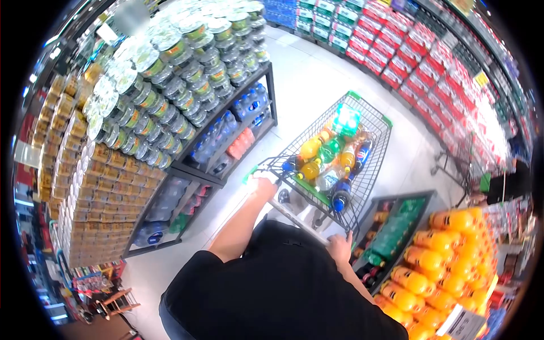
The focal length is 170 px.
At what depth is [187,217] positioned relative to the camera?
1.467 meters

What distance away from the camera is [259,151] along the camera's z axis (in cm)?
166.4

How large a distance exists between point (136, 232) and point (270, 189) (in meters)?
0.897

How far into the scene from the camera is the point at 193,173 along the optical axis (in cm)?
107.9

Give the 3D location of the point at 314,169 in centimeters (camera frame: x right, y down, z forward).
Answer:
(19.6, -3.6, 94.2)

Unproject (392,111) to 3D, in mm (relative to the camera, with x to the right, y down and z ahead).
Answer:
(1398, -788, 1697)

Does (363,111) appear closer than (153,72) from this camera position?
No

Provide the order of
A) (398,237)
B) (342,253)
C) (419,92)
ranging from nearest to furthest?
(342,253)
(398,237)
(419,92)

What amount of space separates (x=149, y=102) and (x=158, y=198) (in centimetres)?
60.8

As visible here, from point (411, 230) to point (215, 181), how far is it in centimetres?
151.9

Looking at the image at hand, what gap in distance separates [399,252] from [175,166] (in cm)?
134.0

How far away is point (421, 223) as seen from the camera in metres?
0.705

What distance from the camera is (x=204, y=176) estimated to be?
4.149 feet

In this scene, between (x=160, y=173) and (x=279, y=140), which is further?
(x=279, y=140)

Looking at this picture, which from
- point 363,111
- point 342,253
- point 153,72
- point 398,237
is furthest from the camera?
point 363,111

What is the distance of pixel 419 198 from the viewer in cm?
86.5

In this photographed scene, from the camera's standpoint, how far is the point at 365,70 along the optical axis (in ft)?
5.604

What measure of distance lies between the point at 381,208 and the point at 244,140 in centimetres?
131.0

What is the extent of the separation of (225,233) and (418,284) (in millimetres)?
821

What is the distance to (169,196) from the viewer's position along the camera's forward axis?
3.150 feet

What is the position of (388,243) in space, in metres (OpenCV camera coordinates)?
(0.700, 0.426, 0.889)

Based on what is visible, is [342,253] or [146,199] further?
[146,199]

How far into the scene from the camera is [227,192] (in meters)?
1.625
